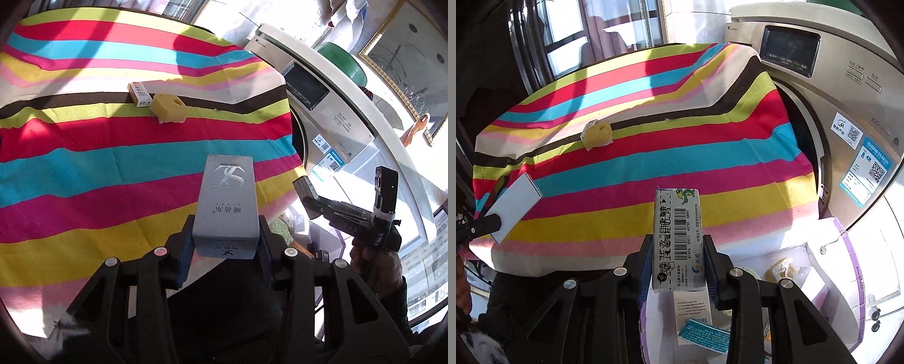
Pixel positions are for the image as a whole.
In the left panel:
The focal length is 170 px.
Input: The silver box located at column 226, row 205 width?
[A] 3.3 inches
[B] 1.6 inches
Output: [B]
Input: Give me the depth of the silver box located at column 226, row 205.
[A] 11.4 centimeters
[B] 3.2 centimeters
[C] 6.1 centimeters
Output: [A]
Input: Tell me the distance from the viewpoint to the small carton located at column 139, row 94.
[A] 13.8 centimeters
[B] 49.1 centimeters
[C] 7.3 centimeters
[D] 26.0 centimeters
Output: [D]
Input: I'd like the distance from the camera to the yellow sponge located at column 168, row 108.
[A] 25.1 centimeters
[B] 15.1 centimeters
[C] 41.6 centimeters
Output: [A]
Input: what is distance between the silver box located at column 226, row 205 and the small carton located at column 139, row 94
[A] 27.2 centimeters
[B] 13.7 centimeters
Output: [A]
